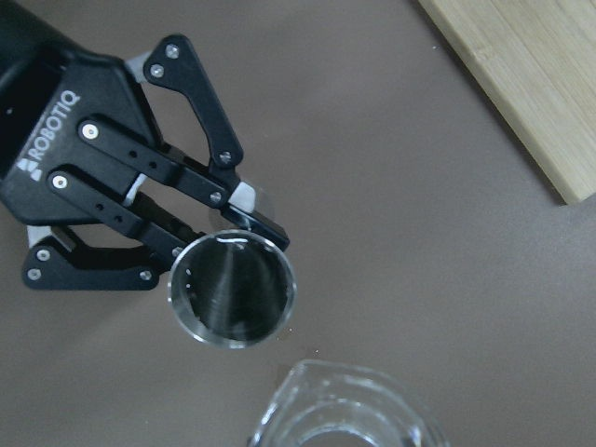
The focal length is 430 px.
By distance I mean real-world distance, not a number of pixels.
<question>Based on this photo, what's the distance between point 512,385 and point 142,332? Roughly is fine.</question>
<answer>306mm</answer>
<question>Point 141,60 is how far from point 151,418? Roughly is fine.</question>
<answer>300mm</answer>
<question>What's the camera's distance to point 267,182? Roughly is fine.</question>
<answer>369mm</answer>
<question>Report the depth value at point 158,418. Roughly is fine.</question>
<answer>356mm</answer>
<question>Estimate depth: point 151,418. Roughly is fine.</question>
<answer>356mm</answer>
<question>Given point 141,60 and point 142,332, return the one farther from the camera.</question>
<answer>Point 142,332</answer>
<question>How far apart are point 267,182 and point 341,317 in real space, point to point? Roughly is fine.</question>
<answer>129mm</answer>
